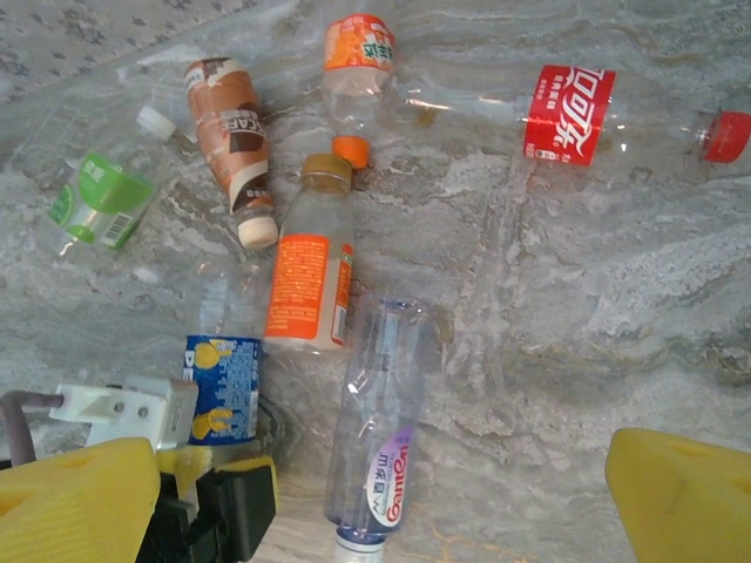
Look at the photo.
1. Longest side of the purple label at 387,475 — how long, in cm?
5.3 cm
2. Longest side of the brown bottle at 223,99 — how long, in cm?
16.5 cm
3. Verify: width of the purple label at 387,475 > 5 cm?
no
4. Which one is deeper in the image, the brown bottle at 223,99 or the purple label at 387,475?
the brown bottle
